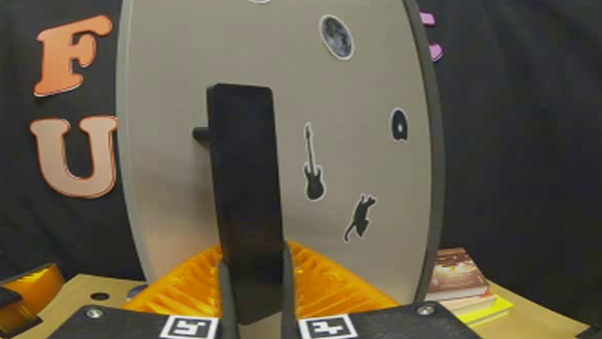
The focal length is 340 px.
Input: What's the camera's distance to the spot at pixel x=324, y=275?
Output: Approx. 11.3 cm
Input: In terms of distance from the camera, does the spot at pixel x=188, y=289 exceed the spot at pixel x=146, y=321? True or false?
Output: True
Input: What's the depth to the spot at pixel x=54, y=64?
Output: Approx. 51.7 cm
Input: Can you estimate how far the spot at pixel x=174, y=82 is from the spot at pixel x=324, y=275?
Output: Approx. 10.0 cm
Input: distance from camera to the spot at pixel x=174, y=82?
Output: Approx. 11.5 cm
Input: Is the spot at pixel x=384, y=314 nearer to the camera than the spot at pixel x=298, y=288, or the other way round?
Output: The spot at pixel x=384, y=314
